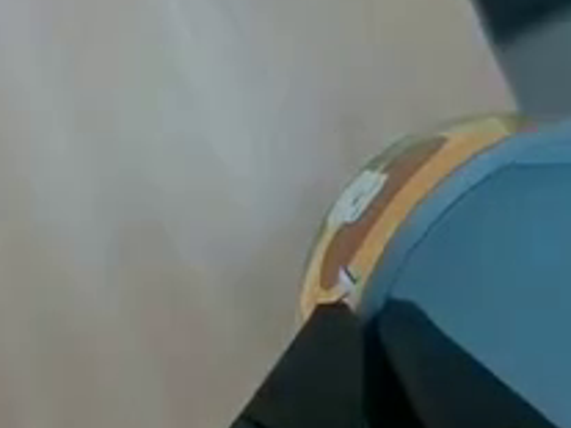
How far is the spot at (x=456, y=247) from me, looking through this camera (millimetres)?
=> Roughly 124 millimetres.
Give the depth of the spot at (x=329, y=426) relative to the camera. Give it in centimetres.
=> Roughly 7.1 centimetres.
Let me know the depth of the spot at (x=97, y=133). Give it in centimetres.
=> Roughly 31.1 centimetres.
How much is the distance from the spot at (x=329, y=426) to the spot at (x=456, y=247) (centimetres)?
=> Roughly 5.8 centimetres.
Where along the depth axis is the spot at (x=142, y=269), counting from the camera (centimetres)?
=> Roughly 31.1 centimetres.
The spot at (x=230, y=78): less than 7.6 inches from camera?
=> Nope.
